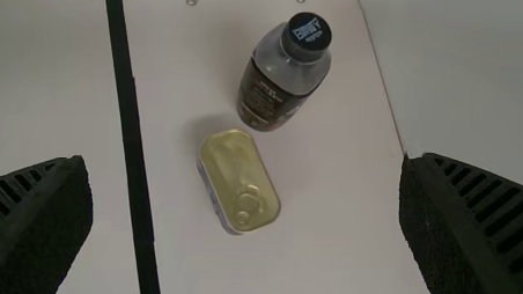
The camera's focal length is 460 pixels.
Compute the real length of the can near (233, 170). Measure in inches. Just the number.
3.9
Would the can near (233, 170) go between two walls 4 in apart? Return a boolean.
true
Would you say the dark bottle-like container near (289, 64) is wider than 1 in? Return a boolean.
true
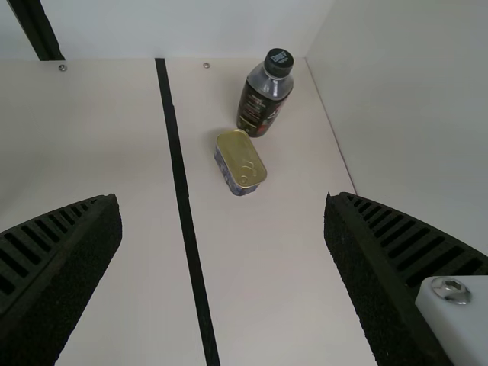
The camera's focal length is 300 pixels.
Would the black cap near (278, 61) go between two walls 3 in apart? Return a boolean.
true
